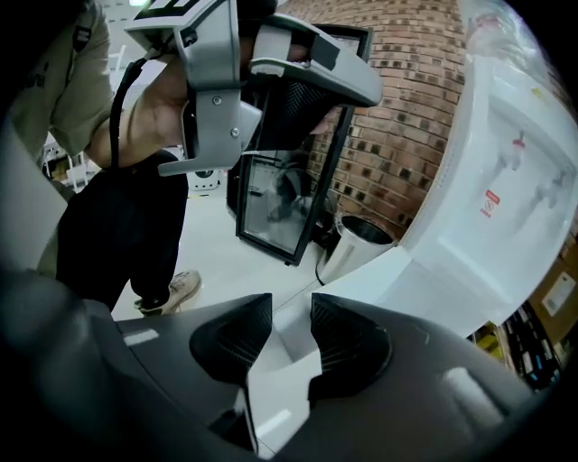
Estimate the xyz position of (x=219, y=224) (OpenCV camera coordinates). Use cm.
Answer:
(-44.7, -2.6, 79.9)

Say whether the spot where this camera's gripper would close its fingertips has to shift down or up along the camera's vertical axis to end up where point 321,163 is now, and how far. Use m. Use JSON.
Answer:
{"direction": "up", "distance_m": 0.279}

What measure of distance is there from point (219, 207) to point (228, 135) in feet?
3.394

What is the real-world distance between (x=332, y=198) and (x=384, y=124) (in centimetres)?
43.7

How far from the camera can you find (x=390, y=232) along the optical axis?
21.18 inches

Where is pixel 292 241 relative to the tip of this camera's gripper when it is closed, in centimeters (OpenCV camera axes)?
(1.3, 0.6, 51.1)

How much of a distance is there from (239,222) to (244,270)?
0.234 meters

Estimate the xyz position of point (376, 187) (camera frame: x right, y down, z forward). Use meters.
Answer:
(0.401, -0.194, 0.565)

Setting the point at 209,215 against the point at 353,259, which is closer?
the point at 353,259

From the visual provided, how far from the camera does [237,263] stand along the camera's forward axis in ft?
1.955

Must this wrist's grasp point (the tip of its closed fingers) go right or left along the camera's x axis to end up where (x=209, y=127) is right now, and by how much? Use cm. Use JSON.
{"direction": "left", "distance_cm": 4.1}

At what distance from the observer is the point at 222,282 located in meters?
0.494

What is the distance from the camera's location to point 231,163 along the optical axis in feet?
0.268

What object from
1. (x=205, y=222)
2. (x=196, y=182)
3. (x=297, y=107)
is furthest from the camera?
(x=196, y=182)

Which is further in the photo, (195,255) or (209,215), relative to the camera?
(209,215)

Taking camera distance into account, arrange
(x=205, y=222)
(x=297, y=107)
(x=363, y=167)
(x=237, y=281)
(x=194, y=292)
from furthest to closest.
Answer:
(x=205, y=222) > (x=363, y=167) > (x=237, y=281) > (x=194, y=292) > (x=297, y=107)

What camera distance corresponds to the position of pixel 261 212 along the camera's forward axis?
0.655m

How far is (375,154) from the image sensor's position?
52.8 centimetres

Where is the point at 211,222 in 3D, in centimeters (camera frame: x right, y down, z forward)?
(-50.5, -3.8, 79.7)

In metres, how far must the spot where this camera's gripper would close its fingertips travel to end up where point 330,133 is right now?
0.477

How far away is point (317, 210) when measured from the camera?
19.57 inches

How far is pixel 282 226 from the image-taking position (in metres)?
0.644

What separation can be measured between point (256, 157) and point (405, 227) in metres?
0.724

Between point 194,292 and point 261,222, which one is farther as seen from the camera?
point 261,222

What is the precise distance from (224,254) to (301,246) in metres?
0.371

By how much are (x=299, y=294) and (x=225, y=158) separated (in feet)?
1.846

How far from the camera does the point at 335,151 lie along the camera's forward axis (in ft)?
1.265
